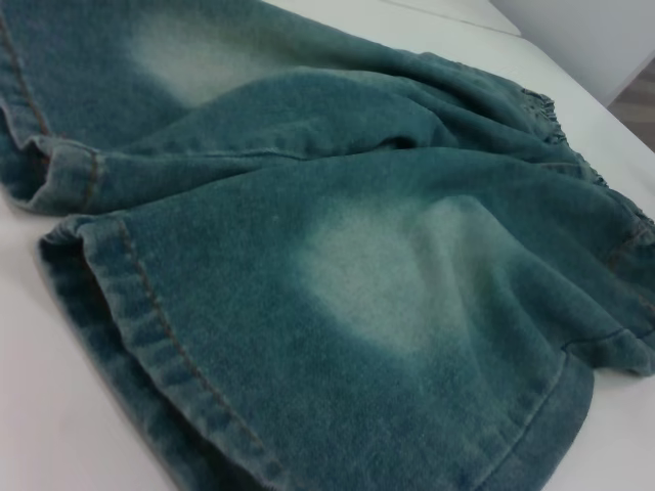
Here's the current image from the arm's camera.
- How far does the spot at pixel (236, 426) sit from the spot at pixel (428, 395)? (in centimeters)
- 9.3 centimeters.
- What distance separates the spot at pixel (236, 426) from the camera? (in centimeters)
- 21.2 centimeters.
- For the log: distance between the spot at pixel (442, 429) and the spot at pixel (203, 174)? (in centimeters)
- 14.6 centimeters.
- How far away from the viewer does the spot at pixel (264, 83) sit? (in centimeters)
- 32.8 centimeters.
- Depth estimate for the spot at pixel (442, 429), please. (in centimeters)
- 25.8 centimeters.
